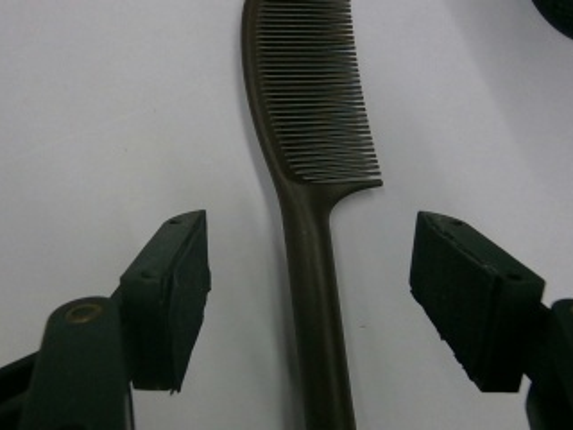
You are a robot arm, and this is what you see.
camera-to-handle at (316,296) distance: 153 mm.
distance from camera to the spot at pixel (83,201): 156 mm.
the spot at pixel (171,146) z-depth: 163 mm.
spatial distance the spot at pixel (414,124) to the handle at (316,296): 91 mm.
